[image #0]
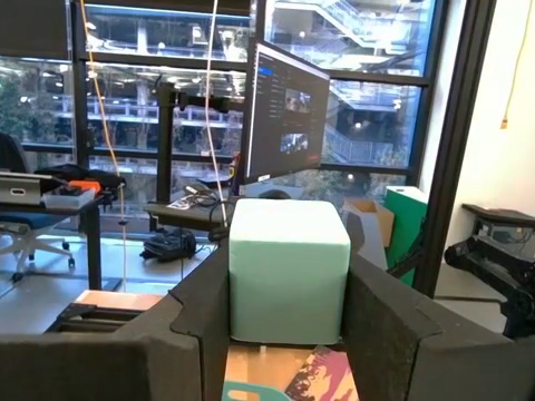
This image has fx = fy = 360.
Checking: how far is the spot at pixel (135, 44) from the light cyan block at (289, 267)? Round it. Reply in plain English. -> Best guess: 3.7 m.
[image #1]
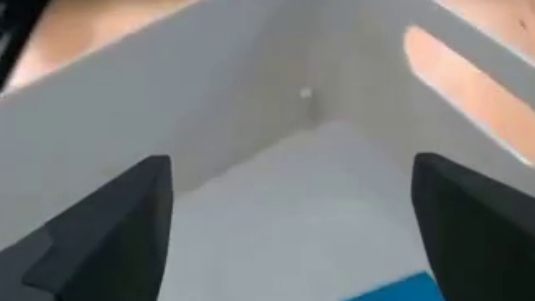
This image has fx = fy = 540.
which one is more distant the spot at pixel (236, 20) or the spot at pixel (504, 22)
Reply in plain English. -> That's the spot at pixel (504, 22).
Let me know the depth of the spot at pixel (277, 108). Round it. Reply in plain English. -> That's 0.2 m.
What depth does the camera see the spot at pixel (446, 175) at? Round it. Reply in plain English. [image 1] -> Estimated at 0.1 m.
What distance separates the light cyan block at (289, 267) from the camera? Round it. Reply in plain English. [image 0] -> Estimated at 0.1 m.
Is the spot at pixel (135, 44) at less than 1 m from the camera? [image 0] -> No.
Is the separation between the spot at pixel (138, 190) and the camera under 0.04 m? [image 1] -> No.
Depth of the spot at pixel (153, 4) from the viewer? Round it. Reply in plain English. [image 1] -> Estimated at 0.3 m.
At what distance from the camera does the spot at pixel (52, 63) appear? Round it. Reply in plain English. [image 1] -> Depth: 0.3 m.
